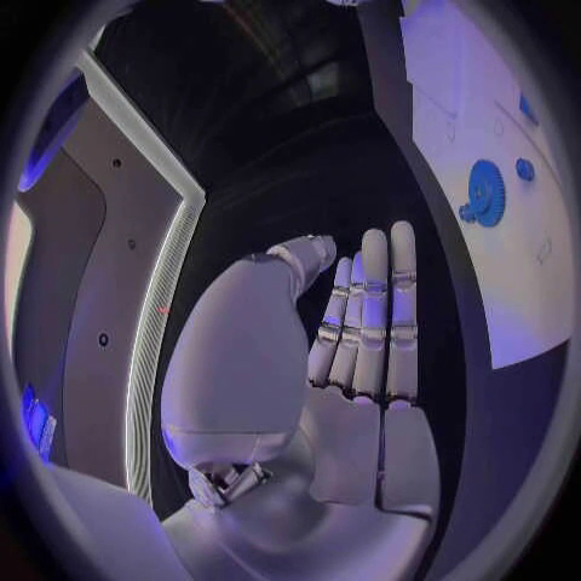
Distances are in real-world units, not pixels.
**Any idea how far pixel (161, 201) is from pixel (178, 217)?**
0.25 meters

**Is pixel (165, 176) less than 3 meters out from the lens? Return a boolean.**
true

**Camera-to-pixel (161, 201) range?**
1.39 meters

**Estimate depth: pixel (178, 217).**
1.57 meters

